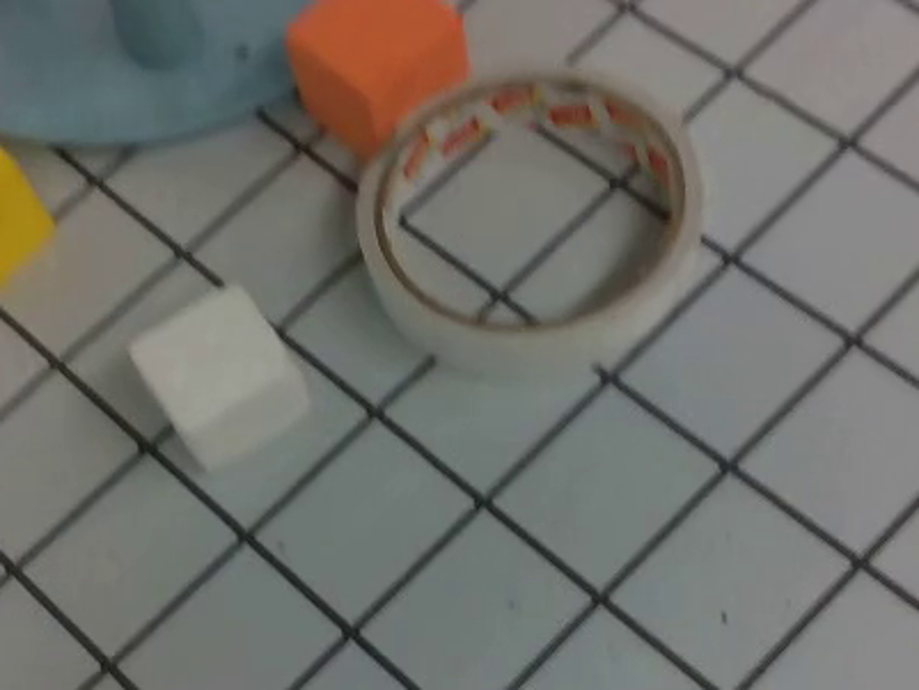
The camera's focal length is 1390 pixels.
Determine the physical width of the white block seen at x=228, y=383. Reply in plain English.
To fit around the white block seen at x=228, y=383, the fingers should spread 3 centimetres.
